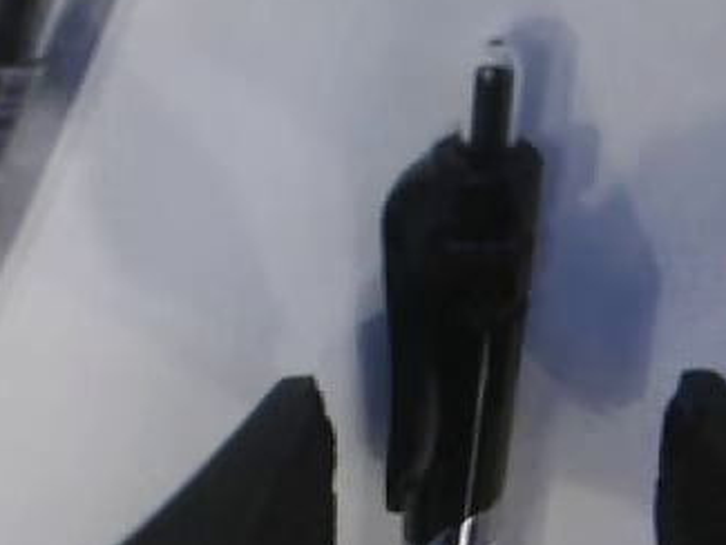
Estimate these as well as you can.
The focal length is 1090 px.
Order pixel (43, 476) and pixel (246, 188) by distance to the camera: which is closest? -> Pixel (246, 188), it seems.
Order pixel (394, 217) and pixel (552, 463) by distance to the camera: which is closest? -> Pixel (394, 217), it seems.
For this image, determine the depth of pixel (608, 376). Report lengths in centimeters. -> The depth is 12.7 cm.
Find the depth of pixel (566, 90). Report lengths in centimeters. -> Depth: 11.0 cm.
